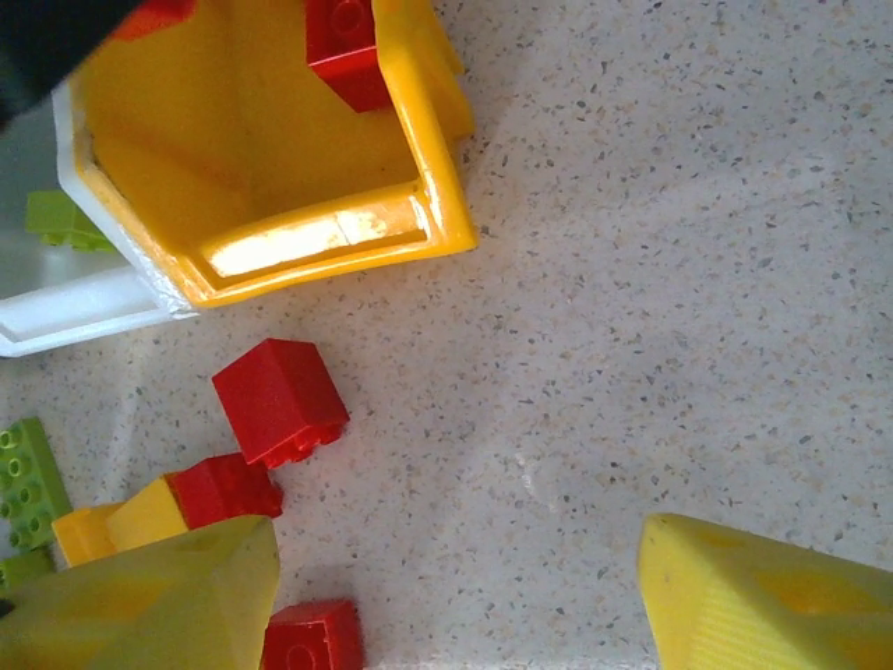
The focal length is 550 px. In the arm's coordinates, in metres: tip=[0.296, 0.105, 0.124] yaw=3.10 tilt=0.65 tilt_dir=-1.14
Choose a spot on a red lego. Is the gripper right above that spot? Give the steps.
Red lego: pixel (279, 399)
Going straight down, the gripper lands at: (557, 467)
Offset right in the image ≈ -0.098 m
Offset up in the image ≈ 0.026 m
Image right, in the arm's axes = (cos(yaw), sin(yaw)) = (cos(3.10), sin(3.10)) = (-0.999, 0.042)
Image up, in the arm's axes = (-sin(yaw), cos(yaw)) = (-0.042, -0.999)
Move = offset right · image right + offset up · image up = -0.098 · (-0.999, 0.042) + 0.026 · (-0.042, -0.999) = (0.097, -0.030) m
New position = tip + move = (0.296, 0.105) + (0.097, -0.030) = (0.393, 0.075) m
Distance to move = √(0.097² + (-0.030)²) = 0.102 m
Lined up (within 0.02 m)? 0.102 ≥ 0.02, so no
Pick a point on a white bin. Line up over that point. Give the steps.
White bin: pixel (63, 310)
Going straight down, the gripper lands at: (557, 467)
Offset right in the image ≈ -0.206 m
Offset up in the image ≈ 0.065 m
Image right, in the arm's axes = (cos(yaw), sin(yaw)) = (cos(3.10), sin(3.10)) = (-0.999, 0.042)
Image up, in the arm's axes = (-sin(yaw), cos(yaw)) = (-0.042, -0.999)
Move = offset right · image right + offset up · image up = -0.206 · (-0.999, 0.042) + 0.065 · (-0.042, -0.999) = (0.203, -0.074) m
New position = tip + move = (0.296, 0.105) + (0.203, -0.074) = (0.499, 0.031) m
Distance to move = √(0.203² + (-0.074)²) = 0.216 m
Lined up before the move (within 0.02 m)? 0.216 ≥ 0.02, so no
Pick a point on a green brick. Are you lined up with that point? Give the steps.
Green brick: pixel (53, 218)
Going straight down, the gripper lands at: (557, 467)
Offset right in the image ≈ -0.221 m
Offset up in the image ≈ 0.110 m
Image right, in the arm's axes = (cos(yaw), sin(yaw)) = (cos(3.10), sin(3.10)) = (-0.999, 0.042)
Image up, in the arm's axes = (-sin(yaw), cos(yaw)) = (-0.042, -0.999)
Move = offset right · image right + offset up · image up = -0.221 · (-0.999, 0.042) + 0.110 · (-0.042, -0.999) = (0.216, -0.119) m
New position = tip + move = (0.296, 0.105) + (0.216, -0.119) = (0.512, -0.014) m
Distance to move = √(0.216² + (-0.119)²) = 0.247 m
Lined up (within 0.02 m)? 0.247 ≥ 0.02, so no
